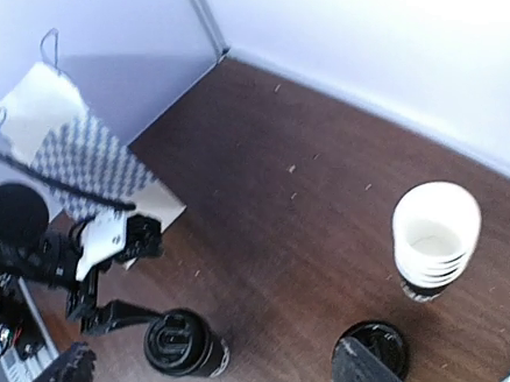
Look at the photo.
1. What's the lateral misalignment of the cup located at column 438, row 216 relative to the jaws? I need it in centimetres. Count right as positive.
23.7
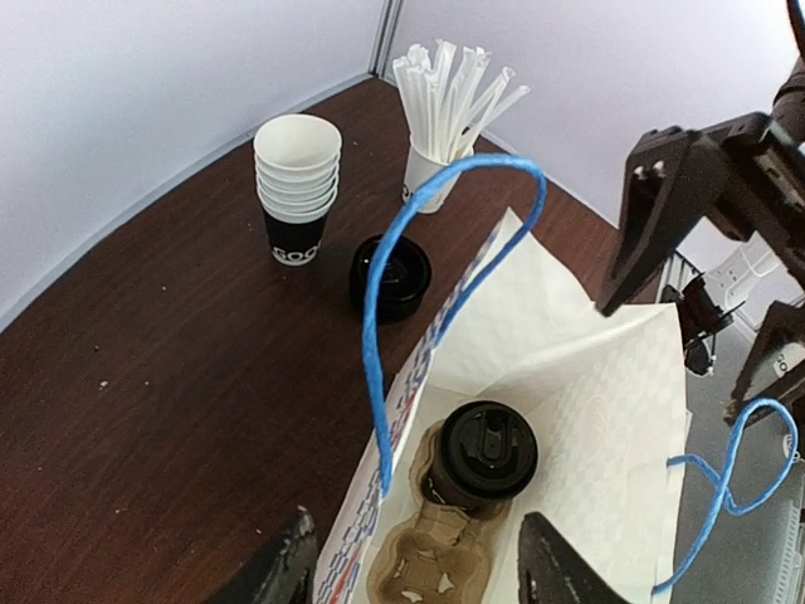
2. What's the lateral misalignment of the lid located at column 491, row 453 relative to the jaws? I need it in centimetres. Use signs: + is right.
5.9
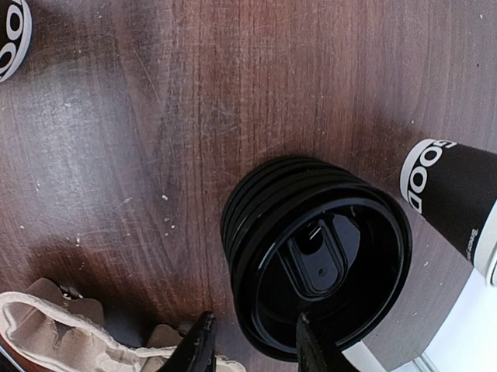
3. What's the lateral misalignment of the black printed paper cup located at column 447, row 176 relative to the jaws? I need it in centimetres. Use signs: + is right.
13.0
